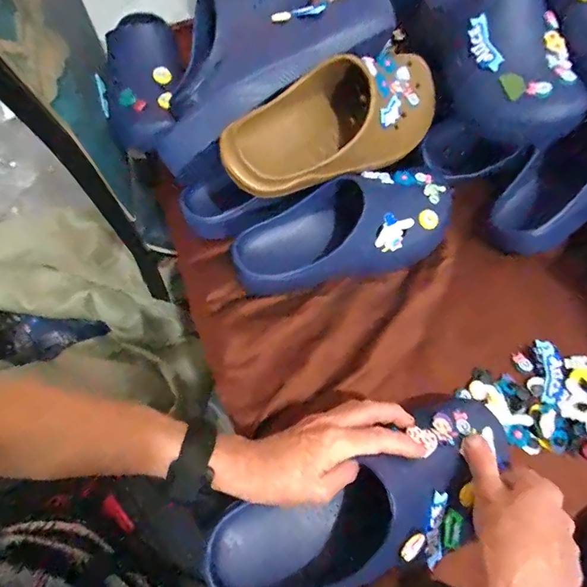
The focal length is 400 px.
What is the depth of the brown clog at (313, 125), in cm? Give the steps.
Opposite edges: (219, 151), (435, 91)
Real size ≈ 25.2 cm
Size in pixels = sqrt((435 - 219)^2 + (151 - 91)^2) = 224 px
Depth = focal length * real size / size in pixels = 400 * 25.2 / 224 = 45.0 cm
